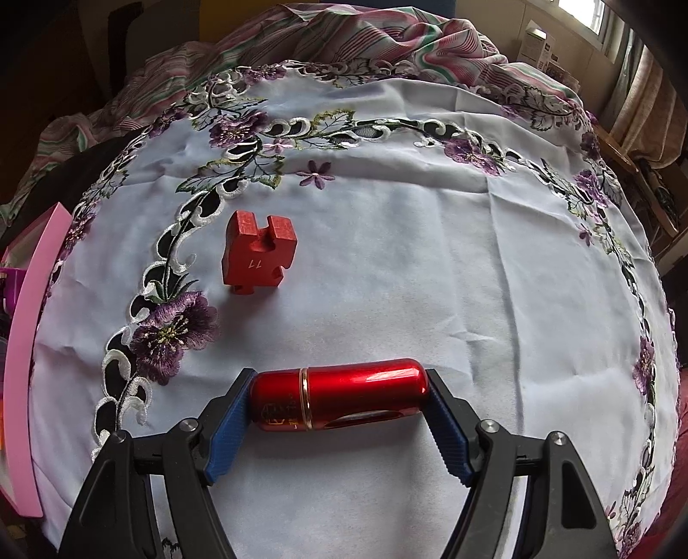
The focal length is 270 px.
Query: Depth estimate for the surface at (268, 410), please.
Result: 9.5 centimetres
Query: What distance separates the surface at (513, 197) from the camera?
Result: 17.9 centimetres
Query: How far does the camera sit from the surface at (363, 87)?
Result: 24.2 centimetres
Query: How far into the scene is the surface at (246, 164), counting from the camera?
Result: 18.5 centimetres
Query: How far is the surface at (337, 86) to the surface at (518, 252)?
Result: 29.8 centimetres
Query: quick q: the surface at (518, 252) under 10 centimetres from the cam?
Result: no
